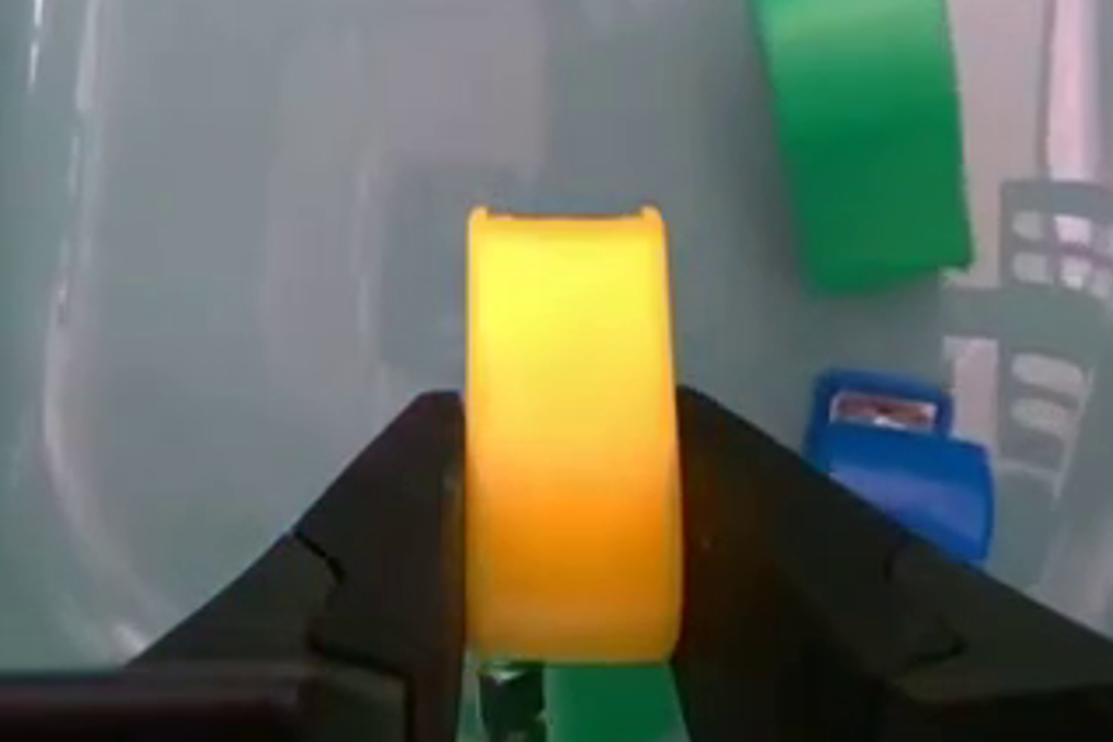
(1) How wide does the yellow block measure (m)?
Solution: 0.017 meters
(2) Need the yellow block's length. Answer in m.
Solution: 0.037 meters
